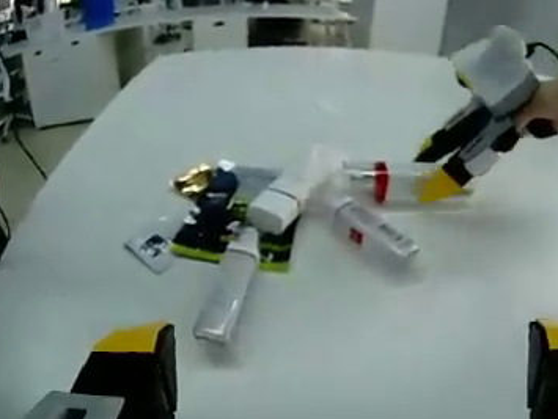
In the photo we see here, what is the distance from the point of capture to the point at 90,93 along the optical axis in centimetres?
224.3

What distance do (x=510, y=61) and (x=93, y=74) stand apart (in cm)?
271.2

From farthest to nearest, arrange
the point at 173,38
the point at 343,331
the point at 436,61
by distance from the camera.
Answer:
the point at 173,38 → the point at 436,61 → the point at 343,331

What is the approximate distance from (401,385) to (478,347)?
0.240ft

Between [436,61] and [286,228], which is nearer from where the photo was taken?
[286,228]

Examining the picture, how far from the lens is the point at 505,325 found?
22.2 cm

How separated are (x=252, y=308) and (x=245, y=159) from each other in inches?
9.22

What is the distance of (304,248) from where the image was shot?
311mm

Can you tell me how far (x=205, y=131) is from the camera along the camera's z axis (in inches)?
20.17

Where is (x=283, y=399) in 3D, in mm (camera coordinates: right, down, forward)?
(-2, 128, 199)

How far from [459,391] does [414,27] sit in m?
2.957

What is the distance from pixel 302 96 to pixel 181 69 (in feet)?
1.314

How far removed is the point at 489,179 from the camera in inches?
15.62

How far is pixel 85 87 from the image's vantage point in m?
2.194

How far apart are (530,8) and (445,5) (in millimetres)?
787

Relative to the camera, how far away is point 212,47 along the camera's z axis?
6.985 feet

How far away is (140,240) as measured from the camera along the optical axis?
31.9 cm

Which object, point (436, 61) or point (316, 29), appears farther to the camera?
point (316, 29)

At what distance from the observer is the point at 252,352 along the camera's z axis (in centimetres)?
22.9

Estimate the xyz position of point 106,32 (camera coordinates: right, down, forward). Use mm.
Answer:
(-1406, -1294, 2049)

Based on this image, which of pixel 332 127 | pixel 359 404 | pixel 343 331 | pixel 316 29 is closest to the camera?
pixel 359 404

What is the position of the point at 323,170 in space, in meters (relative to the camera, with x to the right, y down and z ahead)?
(0.051, -0.045, 0.381)

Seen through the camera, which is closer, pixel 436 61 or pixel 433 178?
pixel 433 178
